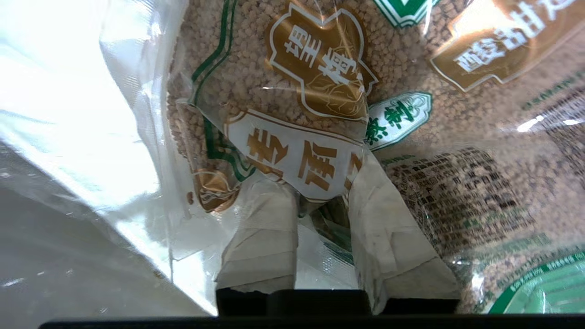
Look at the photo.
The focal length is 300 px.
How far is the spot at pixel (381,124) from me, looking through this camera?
Its depth is about 12.8 cm.

